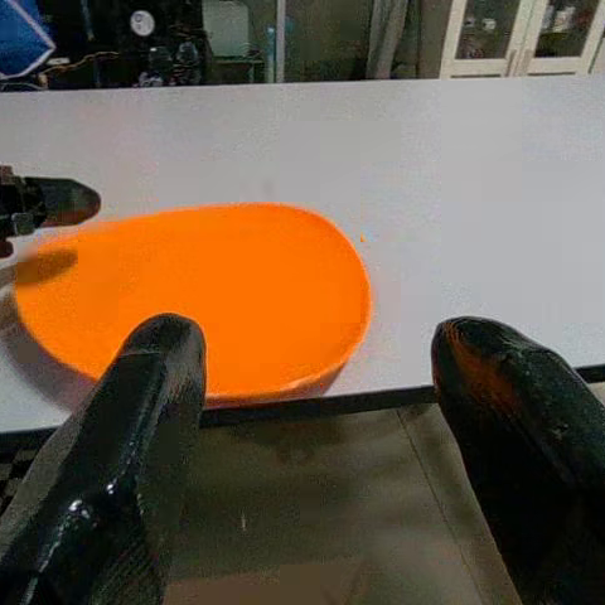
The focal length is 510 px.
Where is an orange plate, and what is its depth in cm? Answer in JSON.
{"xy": [217, 284], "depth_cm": 34.8}
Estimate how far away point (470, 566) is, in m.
0.80
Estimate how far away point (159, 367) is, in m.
0.07
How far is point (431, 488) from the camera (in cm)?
89.2
